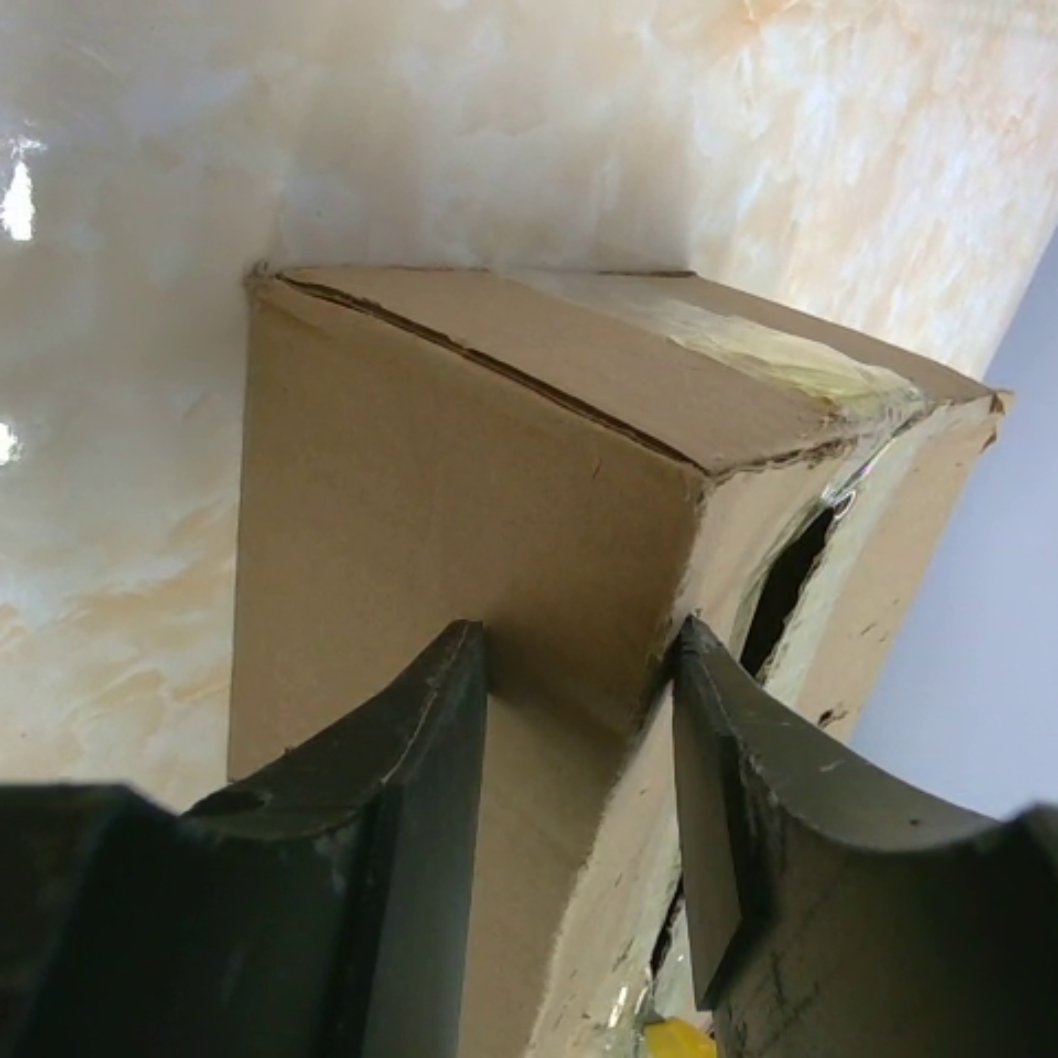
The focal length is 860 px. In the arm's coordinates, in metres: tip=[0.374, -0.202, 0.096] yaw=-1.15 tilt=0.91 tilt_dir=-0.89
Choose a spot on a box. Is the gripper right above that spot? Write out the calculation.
Box: pixel (567, 461)
Where the gripper would land: (288, 474)
Error right in the image ≈ -0.001 m
Error up in the image ≈ 0.037 m
Image right, in the arm's axes = (cos(yaw), sin(yaw)) = (cos(-1.15), sin(-1.15)) = (0.408, -0.913)
Image up, in the arm's axes = (-sin(yaw), cos(yaw)) = (0.913, 0.408)
Move = error right · image right + error up · image up = -0.001 · (0.408, -0.913) + 0.037 · (0.913, 0.408) = (0.033, 0.016) m
Target = tip + move = (0.374, -0.202) + (0.033, 0.016) = (0.407, -0.186) m
Length of the move = √(0.033² + 0.016²) = 0.037 m
Lined up (within 0.02 m)? 0.037 ≥ 0.02, so no
